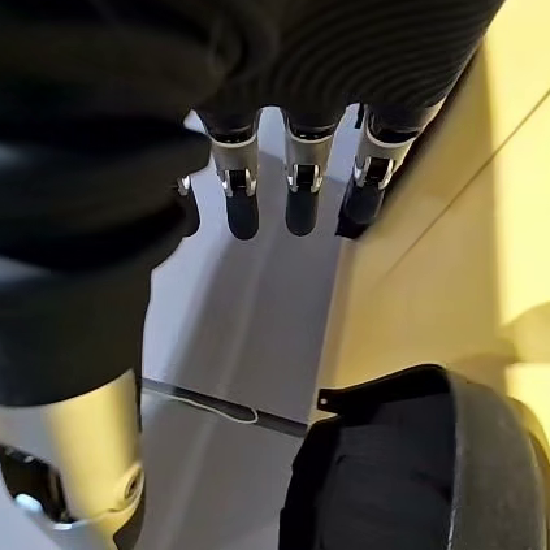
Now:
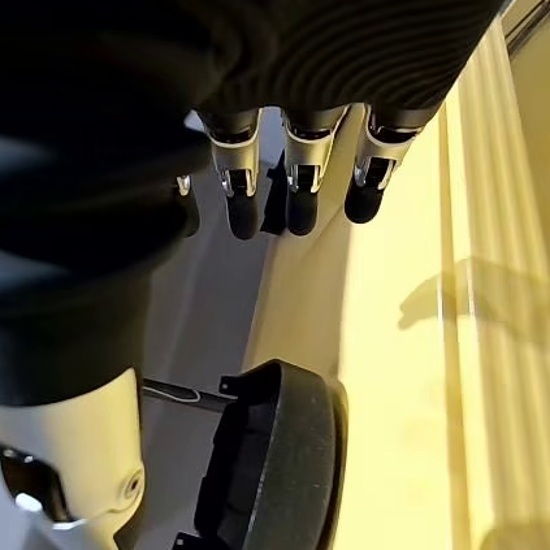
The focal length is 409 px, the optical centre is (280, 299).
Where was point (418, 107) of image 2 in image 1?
on the gripper
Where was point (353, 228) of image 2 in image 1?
[498, 206]
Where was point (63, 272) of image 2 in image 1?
on the gripper
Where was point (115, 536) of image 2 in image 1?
on the gripper
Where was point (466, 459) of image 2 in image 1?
out of view
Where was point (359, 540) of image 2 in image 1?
out of view
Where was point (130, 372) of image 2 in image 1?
on the gripper
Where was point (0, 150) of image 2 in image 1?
on the gripper
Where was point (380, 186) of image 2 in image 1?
on the gripper
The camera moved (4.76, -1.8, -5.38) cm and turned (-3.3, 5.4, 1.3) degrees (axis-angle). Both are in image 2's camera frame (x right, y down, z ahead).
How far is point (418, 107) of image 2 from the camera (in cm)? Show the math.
Match in image 1: it moves with the camera, so can't triangulate
Estimated depth ≈ 9.4 cm
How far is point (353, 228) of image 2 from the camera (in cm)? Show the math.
Match in image 1: (498, 206)
Lens distortion: small
Without the rotation = (498, 206) rotated by (3.3, -5.4, -1.3) degrees = (451, 181)
Parallax in x = 451 − 353 = 98 px
Pixels from centre = 451 − 280 = 171 px
Depth = (focal length × move right − pixels from centre × move ahead) / parallax = (409 × 4.76 − 171 × (-5.38)) / 98 = (1946.84 − (-919.98)) / 98 = 2866.82 / 98 = 29.3 cm
